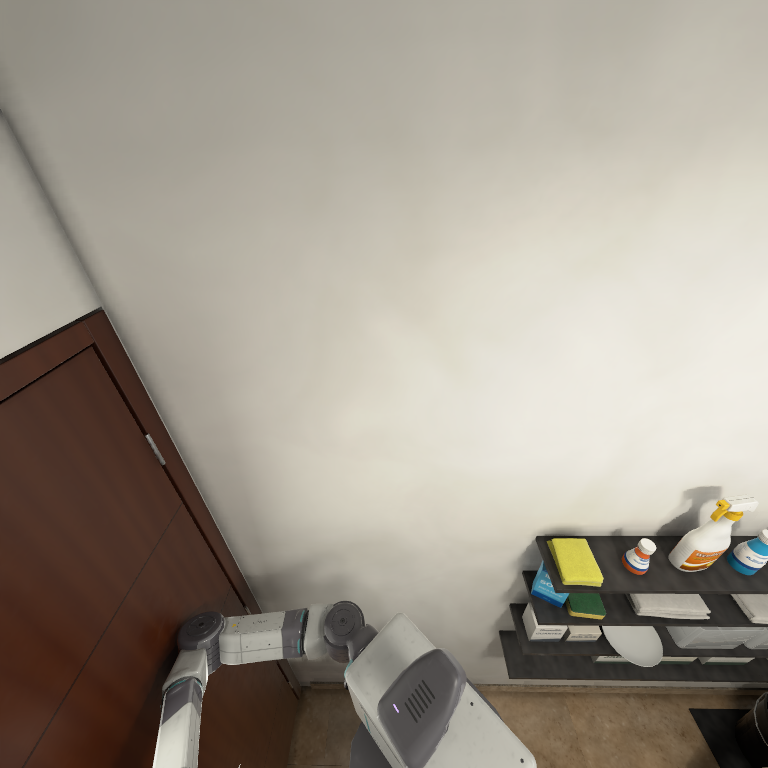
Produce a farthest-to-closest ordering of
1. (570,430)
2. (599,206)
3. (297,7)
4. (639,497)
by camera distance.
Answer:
(639,497) → (570,430) → (599,206) → (297,7)

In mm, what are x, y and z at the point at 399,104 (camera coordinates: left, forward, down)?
(-21, 446, -370)

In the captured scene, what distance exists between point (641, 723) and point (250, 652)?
2092 millimetres

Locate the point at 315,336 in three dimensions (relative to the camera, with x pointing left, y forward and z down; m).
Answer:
(0.130, 0.639, -0.090)

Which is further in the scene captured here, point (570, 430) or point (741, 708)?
point (741, 708)

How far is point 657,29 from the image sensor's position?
1.320ft

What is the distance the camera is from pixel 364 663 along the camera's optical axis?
2.354 feet

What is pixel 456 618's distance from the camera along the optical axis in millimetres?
1316

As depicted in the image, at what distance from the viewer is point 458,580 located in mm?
1149

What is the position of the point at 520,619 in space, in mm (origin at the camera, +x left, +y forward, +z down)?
(-484, 1192, 834)

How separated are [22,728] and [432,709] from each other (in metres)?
0.580

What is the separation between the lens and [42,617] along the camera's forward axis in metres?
0.501

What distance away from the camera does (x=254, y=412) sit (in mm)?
748

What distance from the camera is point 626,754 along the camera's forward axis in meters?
1.581

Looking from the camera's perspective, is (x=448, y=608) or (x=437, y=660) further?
(x=448, y=608)

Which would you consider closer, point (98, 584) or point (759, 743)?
point (98, 584)

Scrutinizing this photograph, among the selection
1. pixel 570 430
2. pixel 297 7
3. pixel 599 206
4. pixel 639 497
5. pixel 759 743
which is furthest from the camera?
pixel 759 743

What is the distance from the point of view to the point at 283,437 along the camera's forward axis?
78.9cm

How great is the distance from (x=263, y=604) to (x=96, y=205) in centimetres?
134.8

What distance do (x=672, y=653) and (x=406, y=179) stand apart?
5.279ft

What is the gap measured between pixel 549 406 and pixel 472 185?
0.467m

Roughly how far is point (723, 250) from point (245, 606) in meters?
1.546

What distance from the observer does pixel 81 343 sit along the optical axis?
0.565 m
